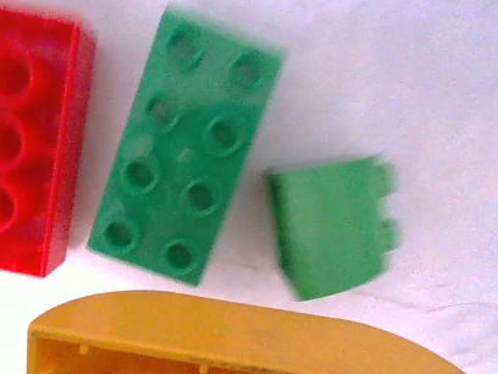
If this photo were mirrored by mistake, on which side of the green brick at (x=206, y=82) would the red lego at (x=15, y=70) appear, right or left?
A. right B. left
Answer:
A. right
Claim one: the red lego at (x=15, y=70) sits left of the green brick at (x=206, y=82). Claim two: the red lego at (x=15, y=70) sits right of the green brick at (x=206, y=82). Which claim is false, the first claim or the second claim?
A. the first claim B. the second claim
Answer:
B. the second claim
